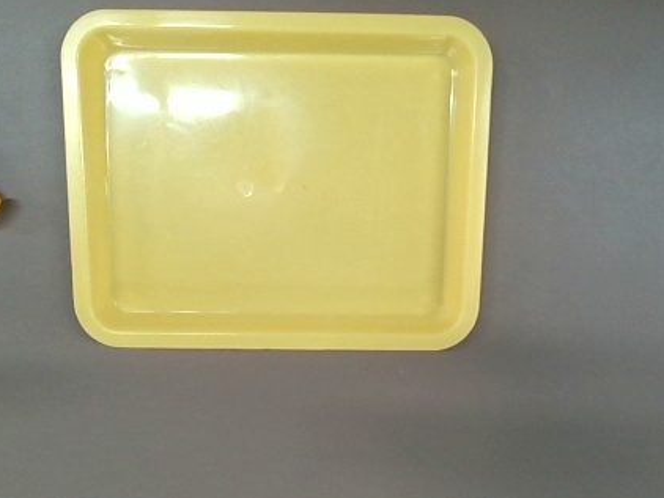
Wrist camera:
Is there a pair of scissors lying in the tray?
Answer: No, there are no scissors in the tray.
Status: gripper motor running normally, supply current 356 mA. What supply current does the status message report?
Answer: 356 mA.
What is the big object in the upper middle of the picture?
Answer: It is a shallow rectangular tray with rounded corners.
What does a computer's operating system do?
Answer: It manages the computer's hardware and lets other programs run on it.
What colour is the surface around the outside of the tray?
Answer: The surface around the tray is grey.
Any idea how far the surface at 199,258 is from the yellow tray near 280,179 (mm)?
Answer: 97 mm
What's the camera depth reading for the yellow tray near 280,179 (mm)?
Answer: 517 mm
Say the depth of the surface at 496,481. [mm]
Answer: 545 mm
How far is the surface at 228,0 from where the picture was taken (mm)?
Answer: 503 mm
